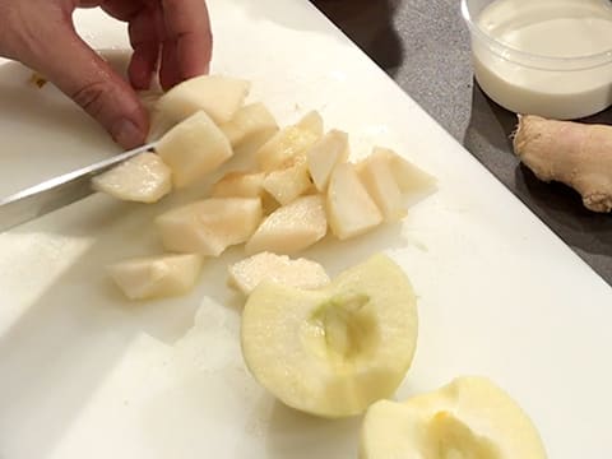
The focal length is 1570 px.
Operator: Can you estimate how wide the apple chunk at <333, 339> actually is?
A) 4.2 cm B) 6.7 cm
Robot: B
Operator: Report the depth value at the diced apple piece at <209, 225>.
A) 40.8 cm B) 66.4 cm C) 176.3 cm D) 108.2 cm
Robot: B
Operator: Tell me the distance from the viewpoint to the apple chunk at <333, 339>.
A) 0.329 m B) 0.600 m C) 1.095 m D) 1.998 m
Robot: B
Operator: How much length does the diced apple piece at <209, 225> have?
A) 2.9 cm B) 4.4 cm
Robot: B
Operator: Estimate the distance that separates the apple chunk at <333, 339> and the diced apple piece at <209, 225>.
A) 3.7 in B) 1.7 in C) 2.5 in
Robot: A
